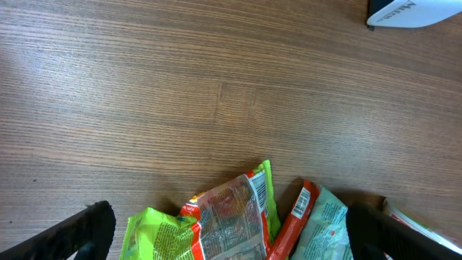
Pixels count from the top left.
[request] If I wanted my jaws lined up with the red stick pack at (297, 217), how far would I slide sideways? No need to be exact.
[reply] 7cm to the right
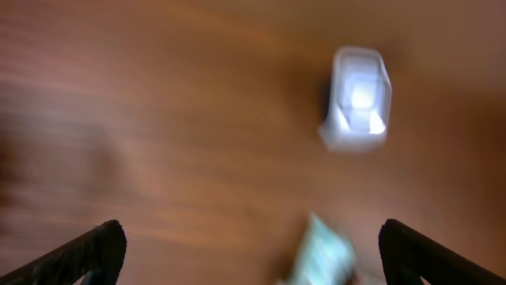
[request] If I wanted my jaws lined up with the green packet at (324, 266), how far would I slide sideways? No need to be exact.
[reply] 11cm to the right
